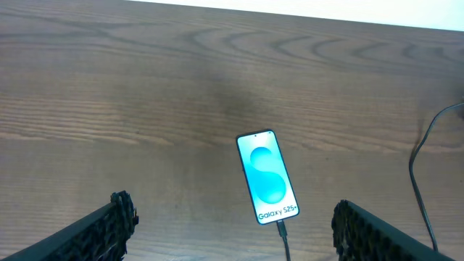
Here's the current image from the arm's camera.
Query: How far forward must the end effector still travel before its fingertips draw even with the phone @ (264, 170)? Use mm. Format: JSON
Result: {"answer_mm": 277}
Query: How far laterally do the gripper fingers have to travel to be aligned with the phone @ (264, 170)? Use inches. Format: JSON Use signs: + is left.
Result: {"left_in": -2.2}
